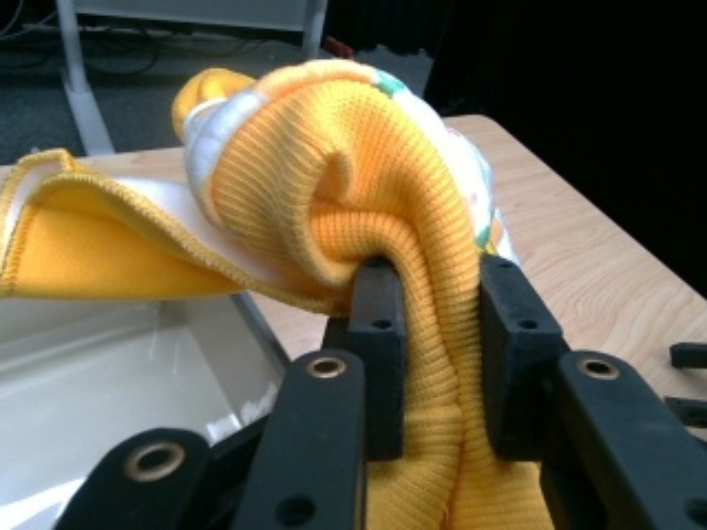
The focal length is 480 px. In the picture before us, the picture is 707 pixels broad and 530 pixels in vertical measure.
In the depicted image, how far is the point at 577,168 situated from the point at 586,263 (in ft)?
2.419

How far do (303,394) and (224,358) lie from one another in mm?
228

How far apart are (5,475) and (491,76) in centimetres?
131.6

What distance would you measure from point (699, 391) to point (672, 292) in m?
0.128

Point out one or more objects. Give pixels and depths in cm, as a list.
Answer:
- yellow cloth (361,188): 9.1 cm

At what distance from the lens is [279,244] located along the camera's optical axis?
97 mm

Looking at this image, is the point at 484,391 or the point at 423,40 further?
the point at 423,40

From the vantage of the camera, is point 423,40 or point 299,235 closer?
point 299,235

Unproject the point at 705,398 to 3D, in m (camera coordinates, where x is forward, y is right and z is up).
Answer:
(0.393, 0.306, -0.116)

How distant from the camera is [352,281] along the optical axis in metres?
0.100

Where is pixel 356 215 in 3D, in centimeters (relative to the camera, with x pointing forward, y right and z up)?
(9.4, 0.1, 1.0)

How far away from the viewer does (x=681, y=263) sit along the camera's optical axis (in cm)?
96.4

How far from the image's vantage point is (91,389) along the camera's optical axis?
0.275 metres

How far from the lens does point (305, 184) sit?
0.285 feet

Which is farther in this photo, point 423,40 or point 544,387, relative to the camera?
point 423,40

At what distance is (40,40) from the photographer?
157.5 cm

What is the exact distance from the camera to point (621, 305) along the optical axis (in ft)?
1.479

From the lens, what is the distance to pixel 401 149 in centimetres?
8.7
